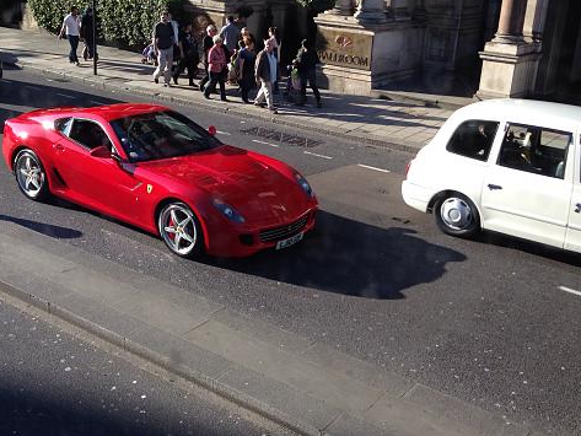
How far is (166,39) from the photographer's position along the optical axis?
60.3ft

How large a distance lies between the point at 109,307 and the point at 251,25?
1720cm

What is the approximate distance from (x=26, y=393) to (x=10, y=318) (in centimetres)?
133

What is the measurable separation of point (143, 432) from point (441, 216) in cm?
521

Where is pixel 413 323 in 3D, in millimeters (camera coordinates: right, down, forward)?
(1127, 969, 6744)

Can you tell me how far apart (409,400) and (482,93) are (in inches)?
511

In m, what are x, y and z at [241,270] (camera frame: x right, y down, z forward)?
(-0.52, 0.56, 7.72)

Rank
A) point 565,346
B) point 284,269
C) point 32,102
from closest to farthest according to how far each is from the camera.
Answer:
point 565,346
point 284,269
point 32,102

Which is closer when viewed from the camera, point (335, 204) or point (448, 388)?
point (448, 388)

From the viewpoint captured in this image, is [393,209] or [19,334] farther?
[393,209]

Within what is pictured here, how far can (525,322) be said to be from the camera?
22.6 ft

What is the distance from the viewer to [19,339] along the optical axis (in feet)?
20.2

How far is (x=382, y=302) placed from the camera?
713 centimetres

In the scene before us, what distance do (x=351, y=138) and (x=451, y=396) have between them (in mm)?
9461

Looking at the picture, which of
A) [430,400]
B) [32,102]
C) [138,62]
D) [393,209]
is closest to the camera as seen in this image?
[430,400]

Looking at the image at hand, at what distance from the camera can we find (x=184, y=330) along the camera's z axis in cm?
625

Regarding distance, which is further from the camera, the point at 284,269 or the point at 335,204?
the point at 335,204

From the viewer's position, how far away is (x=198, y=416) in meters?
5.21

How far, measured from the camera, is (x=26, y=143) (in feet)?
30.3

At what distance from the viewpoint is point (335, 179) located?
1149 cm

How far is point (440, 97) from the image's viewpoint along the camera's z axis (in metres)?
18.1

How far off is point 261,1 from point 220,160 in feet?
50.2

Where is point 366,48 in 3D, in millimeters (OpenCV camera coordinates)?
(1931, -4298, 18491)
